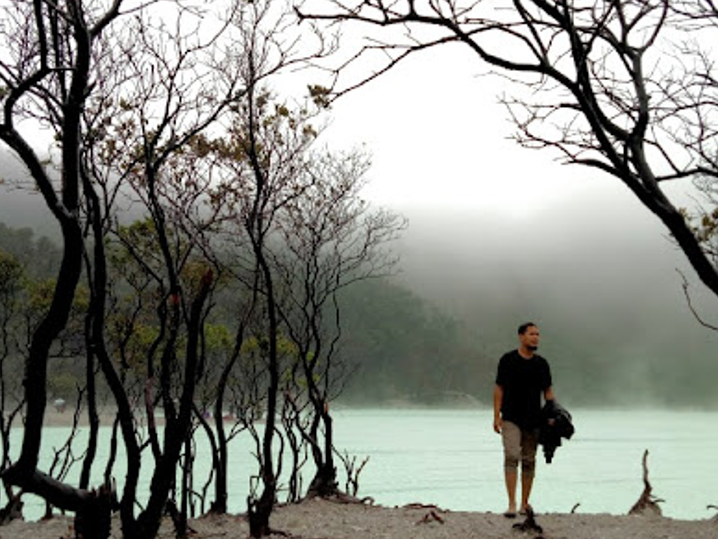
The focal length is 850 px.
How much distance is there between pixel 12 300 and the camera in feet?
41.5

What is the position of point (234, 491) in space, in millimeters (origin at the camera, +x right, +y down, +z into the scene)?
(-3164, 5634, 21564)

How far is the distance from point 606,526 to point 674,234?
6698 mm

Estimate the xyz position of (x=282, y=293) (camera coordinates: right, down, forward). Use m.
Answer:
(-1.12, 0.35, 12.45)

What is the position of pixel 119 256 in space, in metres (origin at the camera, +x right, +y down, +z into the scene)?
(-3.07, -0.17, 10.94)

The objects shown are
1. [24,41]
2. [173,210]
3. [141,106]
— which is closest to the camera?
[24,41]

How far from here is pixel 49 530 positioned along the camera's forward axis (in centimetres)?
733

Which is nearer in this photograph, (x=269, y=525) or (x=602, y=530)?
(x=269, y=525)

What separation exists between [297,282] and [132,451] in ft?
24.8

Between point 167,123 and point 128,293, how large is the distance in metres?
5.66

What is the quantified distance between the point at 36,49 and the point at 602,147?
16.3 ft

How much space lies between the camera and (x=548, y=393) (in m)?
8.25

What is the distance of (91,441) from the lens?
7.39 metres

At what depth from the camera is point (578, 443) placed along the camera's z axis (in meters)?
45.9

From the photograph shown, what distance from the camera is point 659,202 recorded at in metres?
3.09

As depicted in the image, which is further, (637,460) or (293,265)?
(637,460)

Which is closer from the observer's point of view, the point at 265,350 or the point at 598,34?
the point at 598,34

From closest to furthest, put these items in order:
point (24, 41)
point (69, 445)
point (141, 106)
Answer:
point (24, 41) < point (141, 106) < point (69, 445)

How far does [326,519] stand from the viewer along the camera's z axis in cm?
767

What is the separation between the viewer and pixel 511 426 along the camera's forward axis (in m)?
8.20

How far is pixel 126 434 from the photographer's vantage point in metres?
4.66

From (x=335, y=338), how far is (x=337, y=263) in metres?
1.08

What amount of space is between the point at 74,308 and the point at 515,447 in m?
8.07
